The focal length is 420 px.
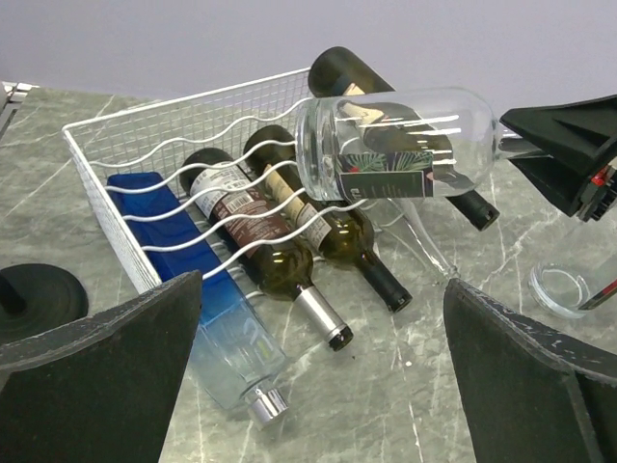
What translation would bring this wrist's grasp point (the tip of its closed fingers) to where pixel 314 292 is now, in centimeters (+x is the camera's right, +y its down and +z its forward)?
(0.3, 4.7, 29.9)

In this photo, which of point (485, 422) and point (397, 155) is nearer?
point (485, 422)

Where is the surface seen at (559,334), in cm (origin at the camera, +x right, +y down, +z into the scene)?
(5.8, 2.4, 9.2)

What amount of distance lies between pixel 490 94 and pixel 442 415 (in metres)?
0.555

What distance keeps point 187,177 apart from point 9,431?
470mm

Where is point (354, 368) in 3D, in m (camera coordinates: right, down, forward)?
(0.052, 0.153, 0.459)

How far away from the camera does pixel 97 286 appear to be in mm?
476

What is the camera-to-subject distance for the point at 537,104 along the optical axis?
740 millimetres

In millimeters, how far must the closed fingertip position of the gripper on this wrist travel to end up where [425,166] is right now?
207

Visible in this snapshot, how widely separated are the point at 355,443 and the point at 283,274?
18.6 centimetres

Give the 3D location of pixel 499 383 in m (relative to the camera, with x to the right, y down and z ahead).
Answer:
(0.047, 0.037, 0.097)

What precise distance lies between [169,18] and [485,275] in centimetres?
57.7

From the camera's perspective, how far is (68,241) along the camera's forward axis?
1.657ft

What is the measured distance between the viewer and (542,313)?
0.545m

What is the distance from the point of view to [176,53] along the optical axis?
64.2 cm

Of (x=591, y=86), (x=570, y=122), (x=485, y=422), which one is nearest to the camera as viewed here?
(x=485, y=422)

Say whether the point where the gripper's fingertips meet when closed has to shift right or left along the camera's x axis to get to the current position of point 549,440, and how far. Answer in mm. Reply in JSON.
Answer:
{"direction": "right", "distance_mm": 40}

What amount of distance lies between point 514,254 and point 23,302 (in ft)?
2.025

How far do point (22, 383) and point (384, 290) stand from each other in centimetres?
43.1

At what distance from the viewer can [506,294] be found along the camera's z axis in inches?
21.86

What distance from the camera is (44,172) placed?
1.851 ft

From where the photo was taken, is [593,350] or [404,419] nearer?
[593,350]

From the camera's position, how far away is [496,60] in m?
0.669

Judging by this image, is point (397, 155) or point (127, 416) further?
point (397, 155)

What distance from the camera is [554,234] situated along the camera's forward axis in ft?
2.113

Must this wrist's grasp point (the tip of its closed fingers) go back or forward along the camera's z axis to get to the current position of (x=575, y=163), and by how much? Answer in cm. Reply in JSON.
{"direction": "forward", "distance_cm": 13.6}

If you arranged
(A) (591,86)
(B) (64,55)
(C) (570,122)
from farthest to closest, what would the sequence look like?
1. (A) (591,86)
2. (B) (64,55)
3. (C) (570,122)
